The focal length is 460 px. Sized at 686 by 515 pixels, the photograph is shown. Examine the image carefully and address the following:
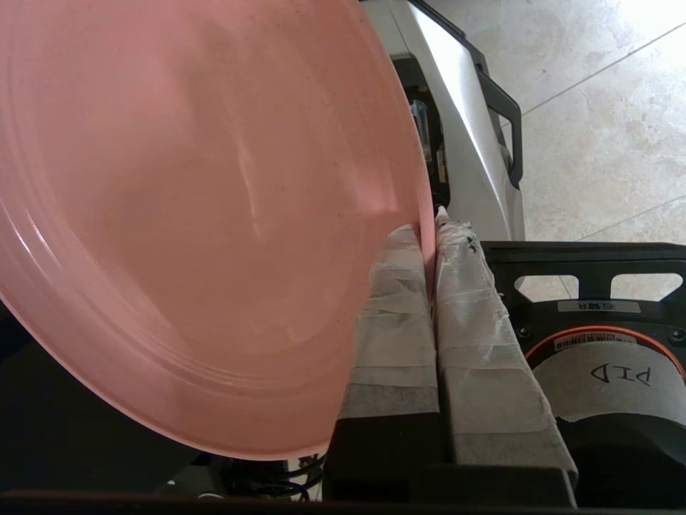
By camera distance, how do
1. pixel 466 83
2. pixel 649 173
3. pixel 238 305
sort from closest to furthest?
pixel 238 305
pixel 466 83
pixel 649 173

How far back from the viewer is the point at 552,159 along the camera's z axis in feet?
3.164

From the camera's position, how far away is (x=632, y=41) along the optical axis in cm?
81.0

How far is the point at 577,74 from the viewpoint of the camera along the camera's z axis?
2.853ft

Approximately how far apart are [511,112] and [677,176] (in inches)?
16.97

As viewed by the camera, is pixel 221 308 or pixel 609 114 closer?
pixel 221 308

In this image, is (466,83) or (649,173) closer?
(466,83)

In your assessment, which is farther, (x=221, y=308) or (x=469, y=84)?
(x=469, y=84)

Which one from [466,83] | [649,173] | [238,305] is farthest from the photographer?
[649,173]

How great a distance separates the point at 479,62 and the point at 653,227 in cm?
56.2

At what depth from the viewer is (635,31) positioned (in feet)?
2.627

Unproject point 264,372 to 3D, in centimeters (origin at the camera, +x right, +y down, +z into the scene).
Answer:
(-3.3, 4.9, 20.3)

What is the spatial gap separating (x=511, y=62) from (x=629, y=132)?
0.920 feet

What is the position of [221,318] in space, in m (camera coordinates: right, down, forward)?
(-0.053, 0.027, 0.211)

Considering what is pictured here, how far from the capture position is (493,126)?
771 mm

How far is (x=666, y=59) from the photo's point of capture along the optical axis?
31.66 inches

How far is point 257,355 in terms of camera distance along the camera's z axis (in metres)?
0.206

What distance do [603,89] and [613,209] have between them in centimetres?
26.1

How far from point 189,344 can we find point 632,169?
3.285 feet

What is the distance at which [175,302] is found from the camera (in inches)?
8.40

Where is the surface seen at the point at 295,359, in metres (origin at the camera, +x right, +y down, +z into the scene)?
(-0.019, 0.043, 0.196)

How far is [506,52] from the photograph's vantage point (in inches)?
35.57

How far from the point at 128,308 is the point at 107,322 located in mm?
10
